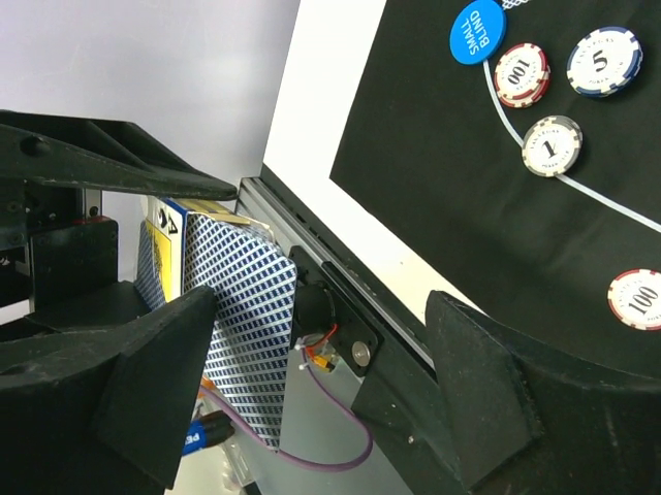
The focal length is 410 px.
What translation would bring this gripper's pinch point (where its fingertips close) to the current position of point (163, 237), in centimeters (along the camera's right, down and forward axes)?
(-7.0, -2.2, 3.0)

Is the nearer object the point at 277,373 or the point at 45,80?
the point at 277,373

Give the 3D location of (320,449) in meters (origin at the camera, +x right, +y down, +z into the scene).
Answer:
(-0.011, 0.294, 0.585)

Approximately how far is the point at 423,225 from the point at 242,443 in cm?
64.3

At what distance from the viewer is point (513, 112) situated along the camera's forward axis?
0.323 meters

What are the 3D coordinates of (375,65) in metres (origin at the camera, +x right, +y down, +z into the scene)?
(0.051, -0.196, 0.438)

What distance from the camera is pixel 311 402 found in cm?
59.5

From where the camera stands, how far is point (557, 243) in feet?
0.998

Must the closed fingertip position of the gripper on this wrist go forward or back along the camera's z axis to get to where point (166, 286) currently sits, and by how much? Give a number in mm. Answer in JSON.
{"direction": "forward", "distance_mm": 32}

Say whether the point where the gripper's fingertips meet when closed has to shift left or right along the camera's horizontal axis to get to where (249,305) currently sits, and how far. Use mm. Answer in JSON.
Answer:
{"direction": "left", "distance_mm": 22}

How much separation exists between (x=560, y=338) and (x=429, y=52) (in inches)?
10.93

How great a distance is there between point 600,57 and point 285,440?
2.130 feet

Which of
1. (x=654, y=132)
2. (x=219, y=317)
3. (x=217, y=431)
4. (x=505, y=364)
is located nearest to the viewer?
(x=505, y=364)

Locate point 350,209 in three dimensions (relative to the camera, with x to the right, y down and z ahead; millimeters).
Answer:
(27, -44, 492)

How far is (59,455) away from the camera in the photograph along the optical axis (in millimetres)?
62

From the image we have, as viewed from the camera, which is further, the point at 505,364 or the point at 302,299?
the point at 302,299

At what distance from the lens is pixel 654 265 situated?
258 mm

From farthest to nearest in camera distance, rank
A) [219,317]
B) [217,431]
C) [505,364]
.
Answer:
1. [217,431]
2. [219,317]
3. [505,364]

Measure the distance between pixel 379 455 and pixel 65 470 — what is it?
484 millimetres

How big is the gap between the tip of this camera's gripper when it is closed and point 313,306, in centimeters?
35.1

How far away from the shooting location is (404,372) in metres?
0.441

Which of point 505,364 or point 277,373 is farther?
point 277,373

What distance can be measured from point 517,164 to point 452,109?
82mm

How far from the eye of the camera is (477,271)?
0.361m

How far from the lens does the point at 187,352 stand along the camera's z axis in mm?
114

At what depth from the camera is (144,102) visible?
545 mm

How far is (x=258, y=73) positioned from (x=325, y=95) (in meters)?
0.152
